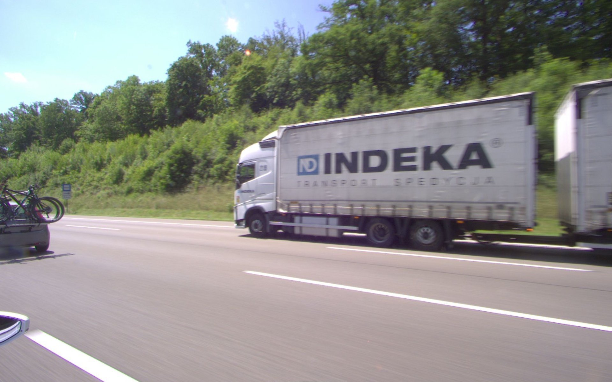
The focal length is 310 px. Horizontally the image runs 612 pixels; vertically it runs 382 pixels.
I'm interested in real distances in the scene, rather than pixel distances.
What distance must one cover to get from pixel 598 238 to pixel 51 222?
1372 cm

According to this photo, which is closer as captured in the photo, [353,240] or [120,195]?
[353,240]

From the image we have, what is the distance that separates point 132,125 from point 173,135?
2226cm

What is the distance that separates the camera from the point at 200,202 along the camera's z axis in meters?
28.5

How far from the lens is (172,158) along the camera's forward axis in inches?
1333

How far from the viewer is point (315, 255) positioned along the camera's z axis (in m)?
8.34

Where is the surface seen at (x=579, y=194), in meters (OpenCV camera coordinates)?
(7.78, -0.06, 8.93)

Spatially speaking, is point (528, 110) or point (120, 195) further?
point (120, 195)

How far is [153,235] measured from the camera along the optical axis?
1323cm

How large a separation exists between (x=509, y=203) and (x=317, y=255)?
499 cm

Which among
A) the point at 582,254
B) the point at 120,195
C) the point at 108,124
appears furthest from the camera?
the point at 108,124

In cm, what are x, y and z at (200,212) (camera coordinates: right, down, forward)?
(-926, 129, 2731)

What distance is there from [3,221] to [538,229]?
13250 mm

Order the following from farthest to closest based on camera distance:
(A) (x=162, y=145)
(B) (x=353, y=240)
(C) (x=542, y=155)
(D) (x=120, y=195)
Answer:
1. (A) (x=162, y=145)
2. (D) (x=120, y=195)
3. (B) (x=353, y=240)
4. (C) (x=542, y=155)

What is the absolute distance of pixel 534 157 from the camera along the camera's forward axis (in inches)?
298

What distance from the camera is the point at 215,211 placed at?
87.1 feet

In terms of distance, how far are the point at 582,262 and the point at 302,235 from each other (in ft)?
28.8

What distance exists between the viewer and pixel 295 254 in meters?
8.50

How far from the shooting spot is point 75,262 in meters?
7.55

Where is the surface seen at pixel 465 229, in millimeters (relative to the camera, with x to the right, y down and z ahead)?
(4589, 892, 9016)

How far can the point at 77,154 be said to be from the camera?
5566 centimetres

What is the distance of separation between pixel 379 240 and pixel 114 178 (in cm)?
4136

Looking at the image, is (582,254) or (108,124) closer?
(582,254)
